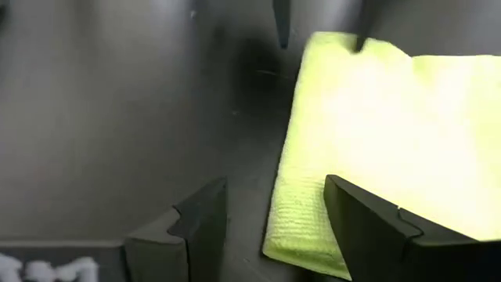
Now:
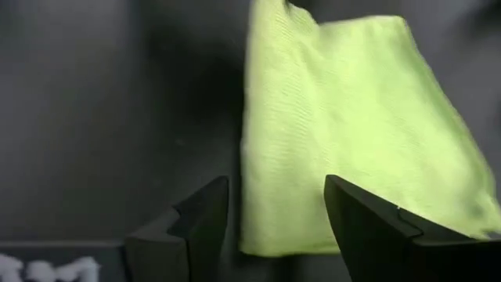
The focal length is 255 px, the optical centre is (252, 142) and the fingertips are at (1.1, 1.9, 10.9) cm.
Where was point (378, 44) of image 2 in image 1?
[485, 81]
